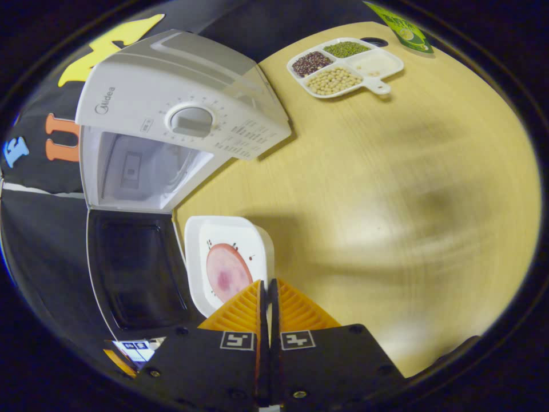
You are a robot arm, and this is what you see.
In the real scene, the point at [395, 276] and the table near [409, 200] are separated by 0.086 meters, point to point.
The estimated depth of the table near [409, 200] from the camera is 0.140 meters.
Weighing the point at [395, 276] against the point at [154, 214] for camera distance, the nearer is the point at [395, 276].
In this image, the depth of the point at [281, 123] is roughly 0.195 meters.
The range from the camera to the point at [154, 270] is 0.364 meters.
